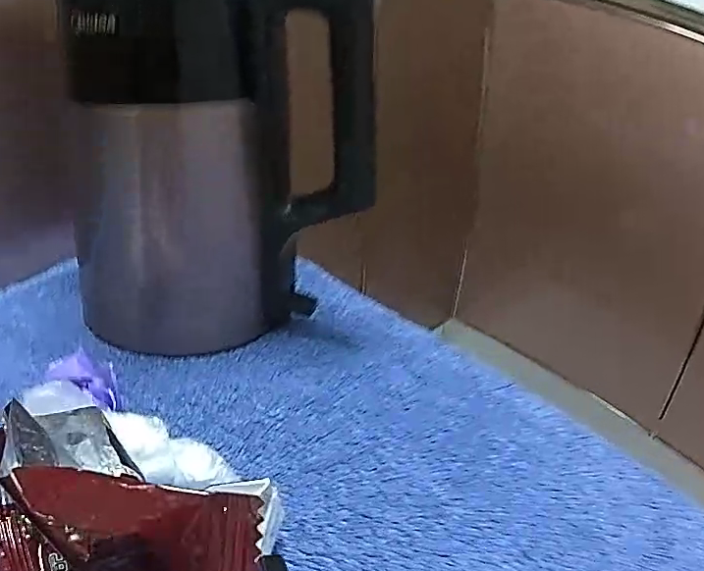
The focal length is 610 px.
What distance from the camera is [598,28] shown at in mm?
804

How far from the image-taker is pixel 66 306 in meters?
0.41

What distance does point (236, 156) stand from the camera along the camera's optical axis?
1.100 ft

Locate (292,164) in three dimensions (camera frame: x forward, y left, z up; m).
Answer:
(0.382, 0.035, 0.078)

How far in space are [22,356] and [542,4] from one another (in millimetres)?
875

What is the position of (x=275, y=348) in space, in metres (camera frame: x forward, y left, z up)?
(0.387, 0.050, -0.041)

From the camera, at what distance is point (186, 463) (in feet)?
0.85

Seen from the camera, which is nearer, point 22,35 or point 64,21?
point 64,21

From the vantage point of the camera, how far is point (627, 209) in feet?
2.87

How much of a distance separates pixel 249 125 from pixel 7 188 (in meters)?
0.22

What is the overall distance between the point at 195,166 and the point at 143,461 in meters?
0.17

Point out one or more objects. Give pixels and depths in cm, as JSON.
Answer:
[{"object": "wrapper", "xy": [146, 552], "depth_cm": 9.6}, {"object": "kettle", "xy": [176, 220], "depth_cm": 33.8}]

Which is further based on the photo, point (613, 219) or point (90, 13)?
point (613, 219)

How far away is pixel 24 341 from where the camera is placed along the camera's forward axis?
0.37 meters

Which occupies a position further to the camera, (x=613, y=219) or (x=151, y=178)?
(x=613, y=219)

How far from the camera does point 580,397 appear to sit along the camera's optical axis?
1027mm

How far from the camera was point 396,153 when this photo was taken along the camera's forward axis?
32.79 inches

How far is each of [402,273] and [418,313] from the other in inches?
4.69
